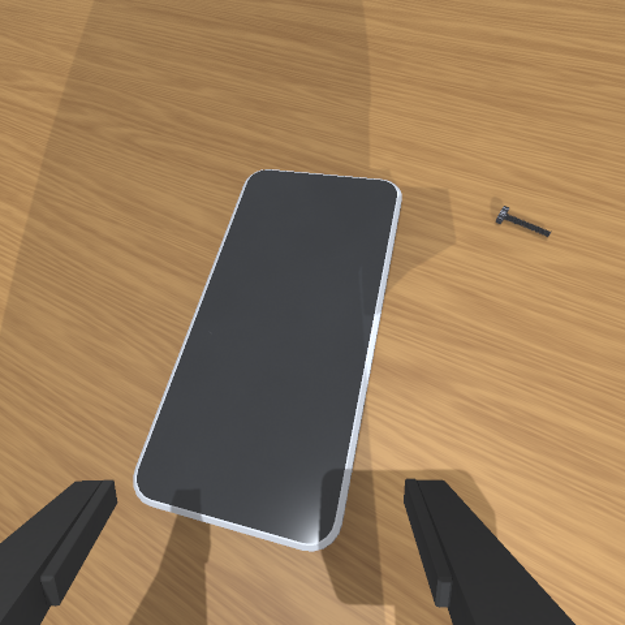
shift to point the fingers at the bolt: right 95 mm, up 46 mm
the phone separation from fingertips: 67 mm
